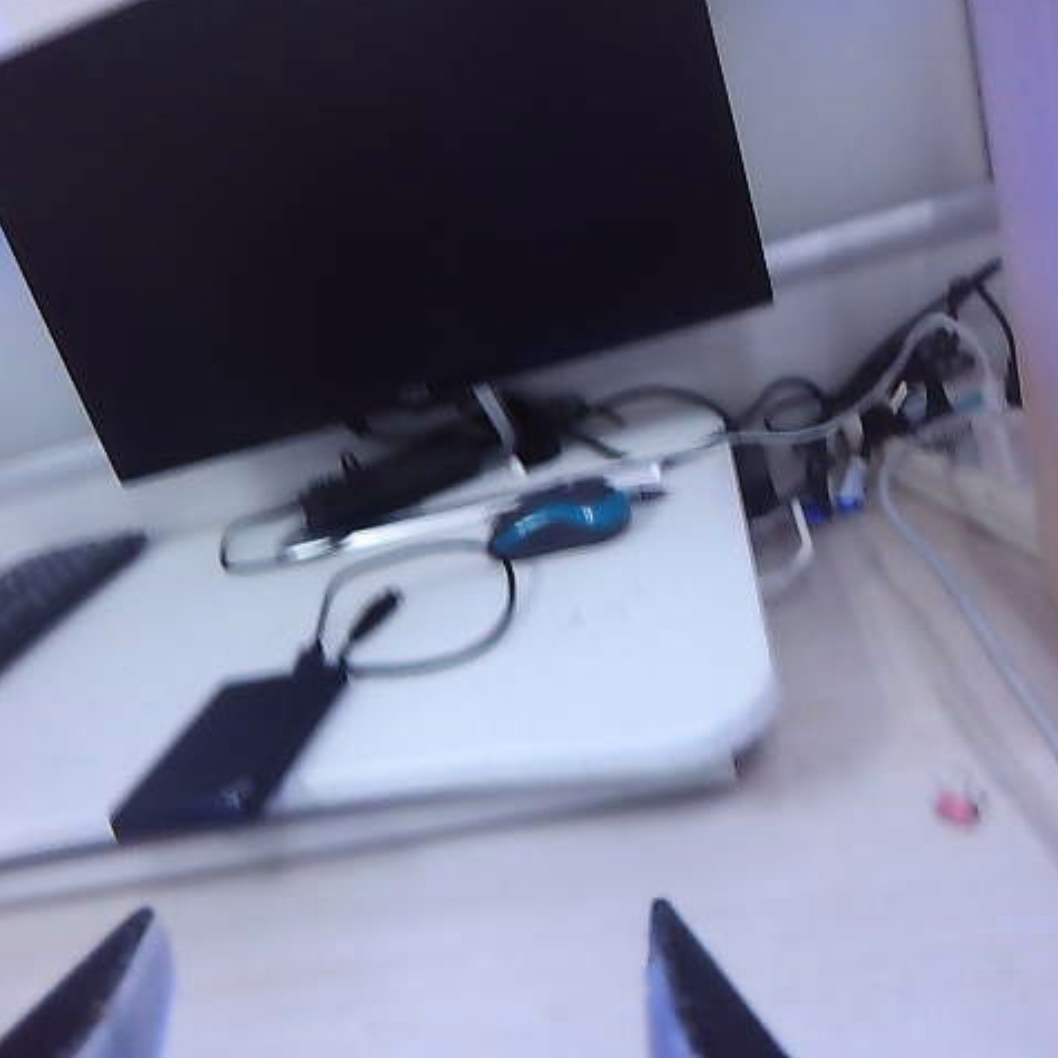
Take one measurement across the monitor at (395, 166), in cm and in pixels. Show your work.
Physical size ≈ 53.7 cm
Edges: (21, 270), (723, 76)
Size in pixels = √((723 - 21)² + (270 - 76)²) = 728 px
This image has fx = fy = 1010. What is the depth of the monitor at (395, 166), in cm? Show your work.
Distance from the camera = focal length × physical size / size in pixels = 1010 × 53.7 / 728 = 74.5 cm
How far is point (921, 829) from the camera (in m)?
0.411
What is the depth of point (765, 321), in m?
0.811
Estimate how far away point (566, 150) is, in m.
0.682
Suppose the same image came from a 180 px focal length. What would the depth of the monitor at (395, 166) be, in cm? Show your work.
Distance from the camera = focal length × physical size / size in pixels = 180 × 53.7 / 728 = 13.3 cm
